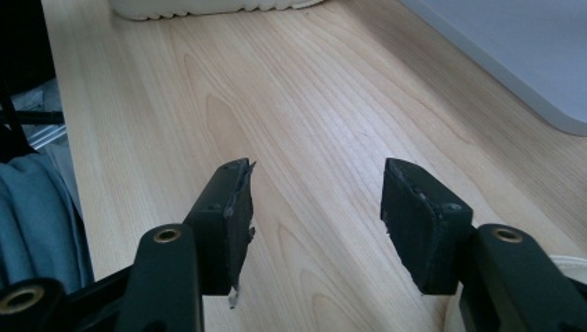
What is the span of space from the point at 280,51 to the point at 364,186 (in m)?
0.138

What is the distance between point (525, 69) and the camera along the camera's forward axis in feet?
0.628

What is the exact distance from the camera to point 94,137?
0.845ft

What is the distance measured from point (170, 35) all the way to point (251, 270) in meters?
0.239

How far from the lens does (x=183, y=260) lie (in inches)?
2.45

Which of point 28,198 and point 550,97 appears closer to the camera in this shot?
point 550,97

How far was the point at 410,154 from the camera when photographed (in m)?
0.192

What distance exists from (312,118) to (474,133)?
0.347 feet

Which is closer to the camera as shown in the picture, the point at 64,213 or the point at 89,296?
the point at 89,296

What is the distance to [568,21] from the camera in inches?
7.90

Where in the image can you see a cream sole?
(208, 7)

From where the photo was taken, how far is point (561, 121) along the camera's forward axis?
17.4 cm

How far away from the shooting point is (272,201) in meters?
0.198

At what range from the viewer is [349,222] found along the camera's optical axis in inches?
7.17

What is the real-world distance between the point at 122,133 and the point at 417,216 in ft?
0.820

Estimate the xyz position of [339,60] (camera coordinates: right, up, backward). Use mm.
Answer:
(37, 84, -236)

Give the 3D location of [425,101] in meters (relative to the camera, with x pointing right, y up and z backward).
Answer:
(0.091, 0.045, -0.205)

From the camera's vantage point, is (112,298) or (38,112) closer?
(112,298)
